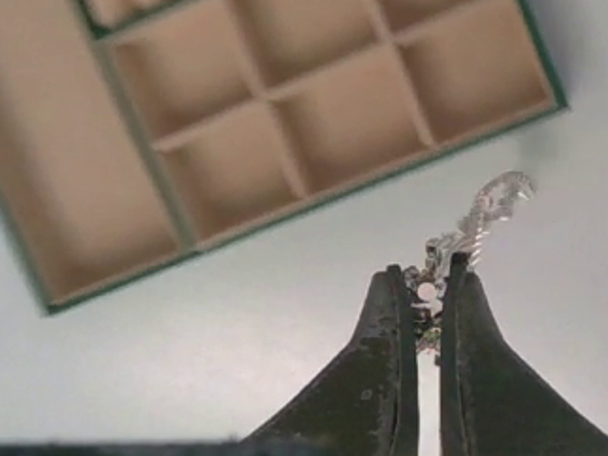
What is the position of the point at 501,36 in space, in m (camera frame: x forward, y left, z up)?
(0.275, -0.069, 0.067)

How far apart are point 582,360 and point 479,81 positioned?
11.4 cm

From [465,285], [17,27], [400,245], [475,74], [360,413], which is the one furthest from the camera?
[17,27]

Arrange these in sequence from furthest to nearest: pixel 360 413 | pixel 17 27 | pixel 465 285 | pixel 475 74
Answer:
pixel 17 27
pixel 475 74
pixel 465 285
pixel 360 413

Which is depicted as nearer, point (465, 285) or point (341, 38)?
point (465, 285)

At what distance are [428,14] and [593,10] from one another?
5.9 cm

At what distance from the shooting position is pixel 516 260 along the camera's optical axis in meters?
0.30

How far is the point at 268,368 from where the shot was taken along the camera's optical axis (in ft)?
1.11

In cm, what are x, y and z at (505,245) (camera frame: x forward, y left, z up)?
(29.9, -7.6, -0.7)

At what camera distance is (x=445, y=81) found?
282 mm

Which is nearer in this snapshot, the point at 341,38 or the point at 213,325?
the point at 341,38

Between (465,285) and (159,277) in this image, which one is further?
(159,277)

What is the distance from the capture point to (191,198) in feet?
1.03

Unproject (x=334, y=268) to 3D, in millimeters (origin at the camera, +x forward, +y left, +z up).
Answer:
(320, -13, -16)

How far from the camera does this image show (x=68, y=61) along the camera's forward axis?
32.8 cm

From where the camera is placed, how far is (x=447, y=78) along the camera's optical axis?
28.2 cm

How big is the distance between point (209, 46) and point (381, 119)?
0.07 meters

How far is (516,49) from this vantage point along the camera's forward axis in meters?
0.28

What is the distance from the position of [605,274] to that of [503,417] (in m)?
0.23

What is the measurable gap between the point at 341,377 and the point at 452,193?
0.703ft

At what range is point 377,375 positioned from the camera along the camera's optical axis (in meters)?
0.09

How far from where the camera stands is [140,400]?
0.36 meters

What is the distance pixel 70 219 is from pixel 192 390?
0.09m
